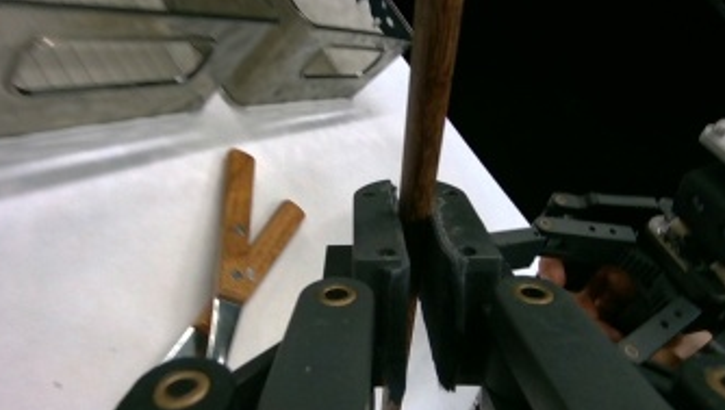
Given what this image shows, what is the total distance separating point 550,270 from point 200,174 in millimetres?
203

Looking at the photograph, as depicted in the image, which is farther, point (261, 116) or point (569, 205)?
point (261, 116)

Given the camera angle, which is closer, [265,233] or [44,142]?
[44,142]

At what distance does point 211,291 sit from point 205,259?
1.7cm

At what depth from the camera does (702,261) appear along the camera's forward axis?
0.705 feet

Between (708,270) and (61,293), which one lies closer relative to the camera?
(61,293)

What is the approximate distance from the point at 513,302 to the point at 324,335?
0.03 meters

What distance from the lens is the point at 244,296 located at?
0.665 ft

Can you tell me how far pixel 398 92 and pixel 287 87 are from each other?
20.4 centimetres

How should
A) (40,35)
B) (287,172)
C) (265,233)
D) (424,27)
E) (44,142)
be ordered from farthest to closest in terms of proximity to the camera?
(287,172) → (265,233) → (44,142) → (40,35) → (424,27)

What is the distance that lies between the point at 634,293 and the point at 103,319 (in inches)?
9.65

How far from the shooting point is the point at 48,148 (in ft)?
0.65

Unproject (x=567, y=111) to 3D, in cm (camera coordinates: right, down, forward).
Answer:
(46.1, -21.0, 104.5)

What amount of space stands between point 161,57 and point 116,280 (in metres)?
0.10

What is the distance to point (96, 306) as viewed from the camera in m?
0.18

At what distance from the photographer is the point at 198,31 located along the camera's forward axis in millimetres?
199

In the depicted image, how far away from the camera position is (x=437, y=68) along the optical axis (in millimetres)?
75

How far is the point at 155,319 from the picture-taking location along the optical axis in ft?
0.64

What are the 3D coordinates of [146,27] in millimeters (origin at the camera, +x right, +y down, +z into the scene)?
(-81, -67, 175)

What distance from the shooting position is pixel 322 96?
368 mm

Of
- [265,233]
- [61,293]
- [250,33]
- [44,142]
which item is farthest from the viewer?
[265,233]

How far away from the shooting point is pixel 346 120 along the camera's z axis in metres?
0.39

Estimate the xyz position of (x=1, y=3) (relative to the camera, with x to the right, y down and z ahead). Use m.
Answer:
(-0.102, -0.057, 0.130)
